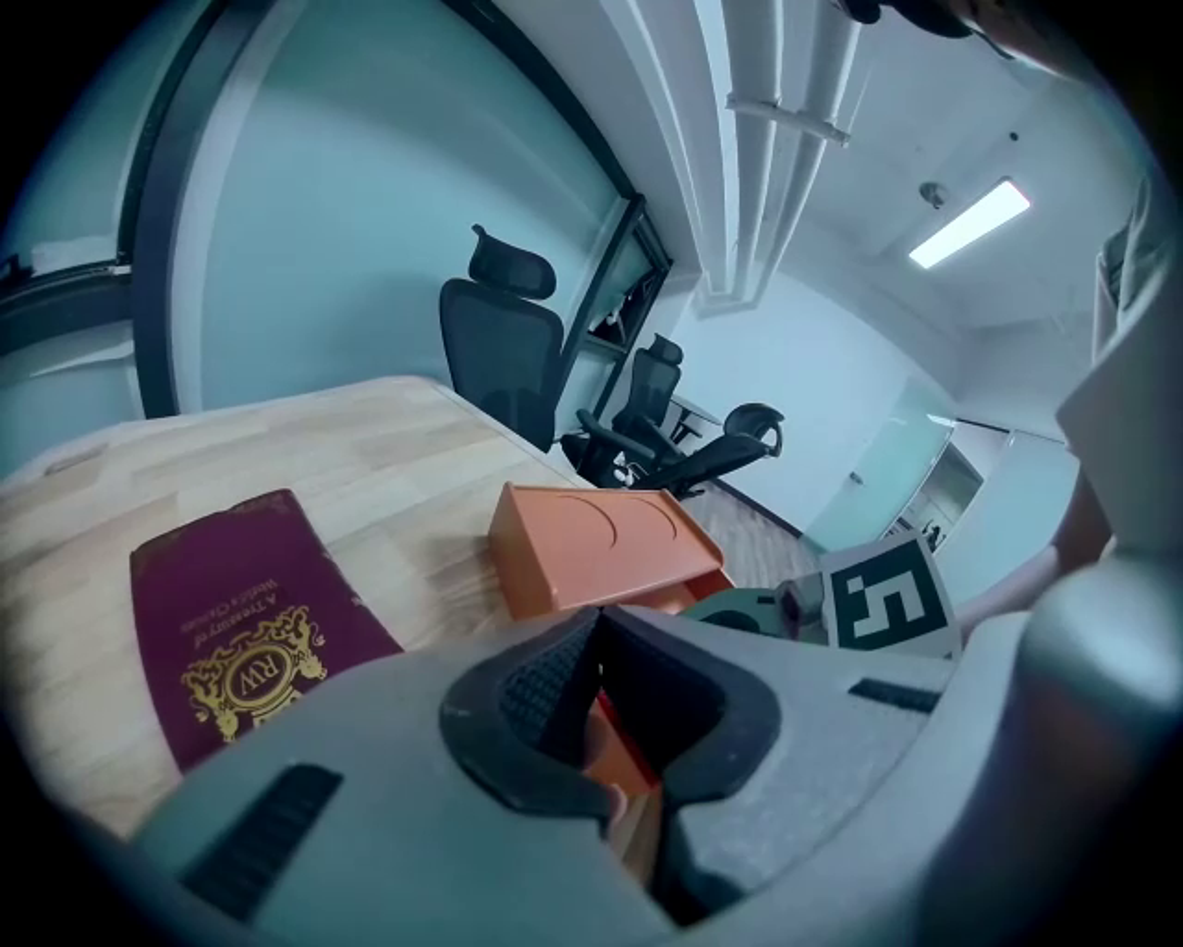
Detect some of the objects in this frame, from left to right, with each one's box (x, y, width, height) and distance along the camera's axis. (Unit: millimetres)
1. black office chair: [440, 226, 124, 225], 731 mm
2. orange plastic box: [490, 483, 240, 137], 235 mm
3. black office chair: [562, 335, 122, 151], 1782 mm
4. black office chair: [632, 422, 150, 77], 892 mm
5. black office chair: [723, 403, 61, 54], 893 mm

